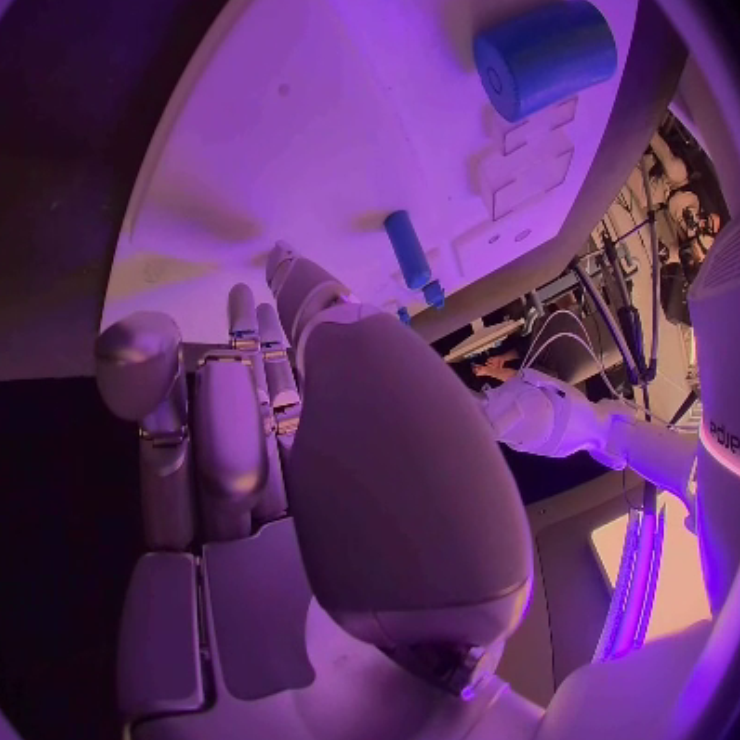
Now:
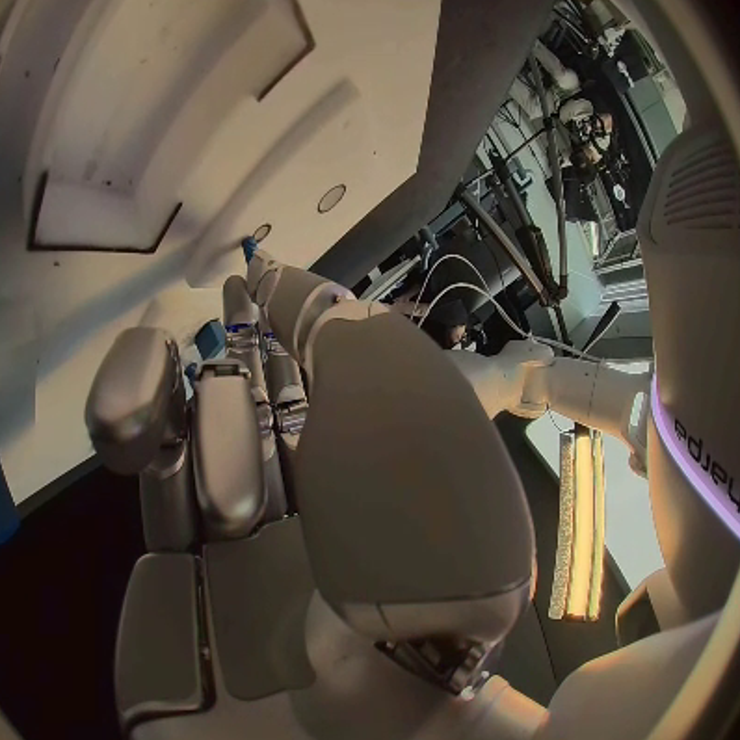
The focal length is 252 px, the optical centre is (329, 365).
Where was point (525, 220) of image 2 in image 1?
[627, 303]
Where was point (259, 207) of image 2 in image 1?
[504, 225]
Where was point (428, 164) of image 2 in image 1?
[565, 229]
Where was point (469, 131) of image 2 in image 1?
[592, 215]
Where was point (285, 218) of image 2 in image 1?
[504, 237]
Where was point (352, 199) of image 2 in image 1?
[526, 241]
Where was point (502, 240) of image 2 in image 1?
[605, 313]
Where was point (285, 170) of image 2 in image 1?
[521, 214]
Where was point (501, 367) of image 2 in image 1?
[592, 409]
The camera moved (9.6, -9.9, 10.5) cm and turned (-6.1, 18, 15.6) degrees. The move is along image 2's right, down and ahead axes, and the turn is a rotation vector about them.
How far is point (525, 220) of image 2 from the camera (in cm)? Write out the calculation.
In image 1: (627, 303)
Lens distortion: too large to triangulate
Depth ≈ 49.9 cm
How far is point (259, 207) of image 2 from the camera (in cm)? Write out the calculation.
In image 1: (504, 225)
Lens distortion: too large to triangulate
Depth ≈ 10.6 cm
